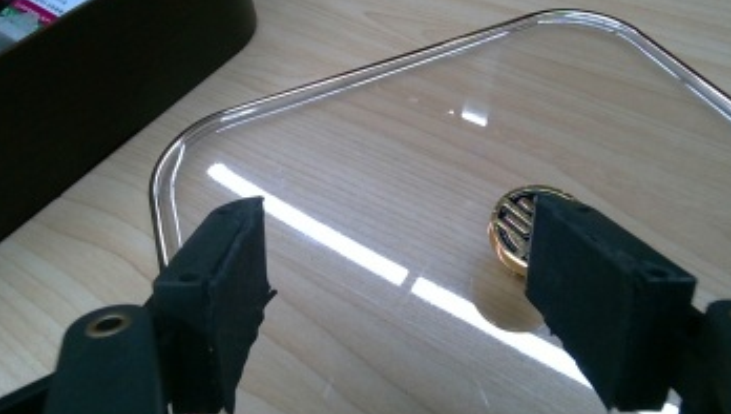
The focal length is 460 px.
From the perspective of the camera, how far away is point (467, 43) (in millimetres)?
244

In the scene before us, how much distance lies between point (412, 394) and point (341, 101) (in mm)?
139

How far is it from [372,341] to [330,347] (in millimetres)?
14

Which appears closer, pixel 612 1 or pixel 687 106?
pixel 687 106

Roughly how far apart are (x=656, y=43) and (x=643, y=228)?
11.7 cm

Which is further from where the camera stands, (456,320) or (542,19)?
(542,19)

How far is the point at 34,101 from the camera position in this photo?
0.17 meters

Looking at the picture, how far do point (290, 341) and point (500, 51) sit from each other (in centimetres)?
18.0

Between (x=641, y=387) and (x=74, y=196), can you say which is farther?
(x=74, y=196)

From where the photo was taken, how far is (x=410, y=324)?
0.525ft

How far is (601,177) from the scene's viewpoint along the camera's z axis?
0.624ft

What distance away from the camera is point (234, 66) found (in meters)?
0.25

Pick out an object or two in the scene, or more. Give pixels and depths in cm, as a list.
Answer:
- box [72, 89]: 18.3 cm
- lid [387, 152]: 20.5 cm
- knob [515, 228]: 14.7 cm

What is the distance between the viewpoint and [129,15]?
0.620 feet

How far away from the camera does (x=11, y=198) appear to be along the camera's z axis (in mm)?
184

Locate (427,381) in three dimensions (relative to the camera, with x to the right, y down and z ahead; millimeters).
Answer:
(20, 56, 149)

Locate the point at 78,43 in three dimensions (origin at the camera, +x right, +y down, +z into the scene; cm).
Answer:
(-11.4, -6.5, 17.7)

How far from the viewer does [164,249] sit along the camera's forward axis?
0.18 m
